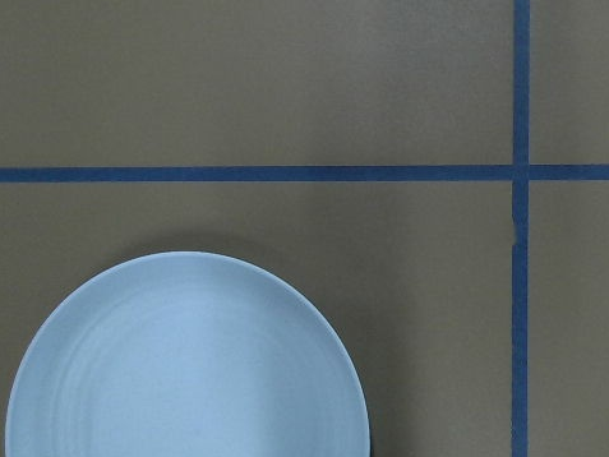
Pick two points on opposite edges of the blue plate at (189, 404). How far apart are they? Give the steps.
Physical span ~ 22.6 cm
Opposite edges: (9, 401), (364, 401)
Span in the image = 364 - 9 = 355 px
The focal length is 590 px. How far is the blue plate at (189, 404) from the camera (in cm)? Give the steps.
Depth = focal length * physical span / span in the image = 590 * 22.6 / 355 = 37.6 cm
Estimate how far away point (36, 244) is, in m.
0.399
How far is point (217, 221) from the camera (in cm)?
39.0
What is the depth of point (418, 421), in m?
0.373
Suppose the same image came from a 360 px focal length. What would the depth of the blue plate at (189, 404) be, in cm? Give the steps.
Depth = focal length * physical span / span in the image = 360 * 22.6 / 355 = 22.9 cm
